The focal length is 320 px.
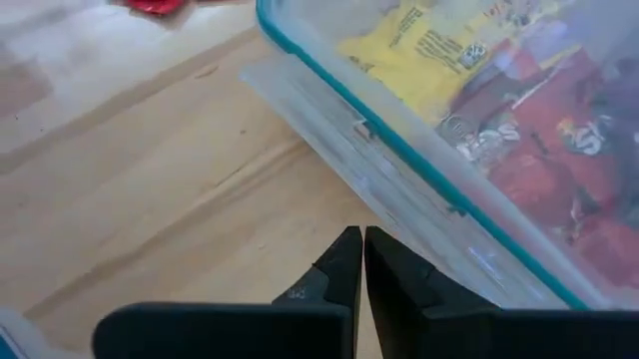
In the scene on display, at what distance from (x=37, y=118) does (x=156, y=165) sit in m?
0.095

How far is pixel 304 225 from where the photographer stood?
7.49 inches

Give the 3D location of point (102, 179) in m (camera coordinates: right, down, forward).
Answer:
(-0.137, -0.002, 0.200)

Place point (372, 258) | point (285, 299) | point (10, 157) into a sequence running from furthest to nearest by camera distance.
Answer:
point (10, 157)
point (372, 258)
point (285, 299)

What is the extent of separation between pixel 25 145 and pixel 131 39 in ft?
0.341

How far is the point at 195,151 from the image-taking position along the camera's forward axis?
0.682ft

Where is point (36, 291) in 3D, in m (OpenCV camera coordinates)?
(-0.156, 0.060, 0.174)

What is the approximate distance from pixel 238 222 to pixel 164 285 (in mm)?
52

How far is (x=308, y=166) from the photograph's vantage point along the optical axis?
0.672 ft

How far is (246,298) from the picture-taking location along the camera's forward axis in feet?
0.572

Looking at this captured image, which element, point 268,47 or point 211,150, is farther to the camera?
point 268,47

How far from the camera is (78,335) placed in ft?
0.545

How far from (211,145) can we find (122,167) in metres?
0.057

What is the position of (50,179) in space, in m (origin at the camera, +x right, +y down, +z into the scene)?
(-0.170, -0.001, 0.199)

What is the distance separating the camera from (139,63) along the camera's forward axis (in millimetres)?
235

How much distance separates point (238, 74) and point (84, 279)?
159mm

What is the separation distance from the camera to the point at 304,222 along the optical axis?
19.1 cm

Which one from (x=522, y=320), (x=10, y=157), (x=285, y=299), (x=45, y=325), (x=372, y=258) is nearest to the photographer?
(x=522, y=320)

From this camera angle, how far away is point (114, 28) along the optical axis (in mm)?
249

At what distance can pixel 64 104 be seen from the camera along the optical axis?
0.726 feet

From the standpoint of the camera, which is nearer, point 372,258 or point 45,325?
point 372,258

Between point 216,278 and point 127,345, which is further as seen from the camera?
point 216,278

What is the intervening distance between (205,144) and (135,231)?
0.067 meters
